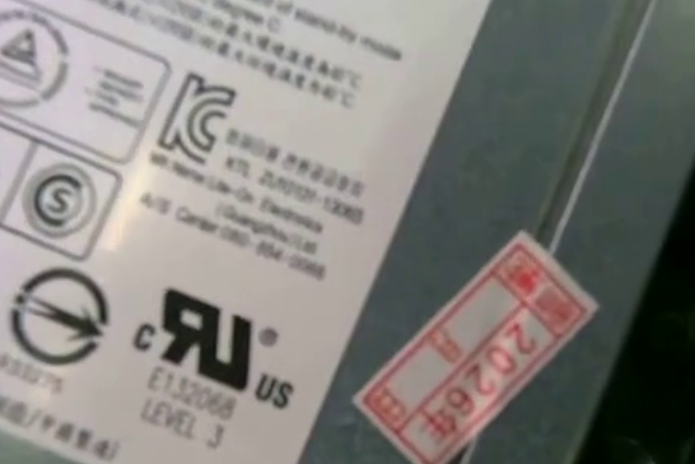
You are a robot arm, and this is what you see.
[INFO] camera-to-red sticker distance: 0.04 m
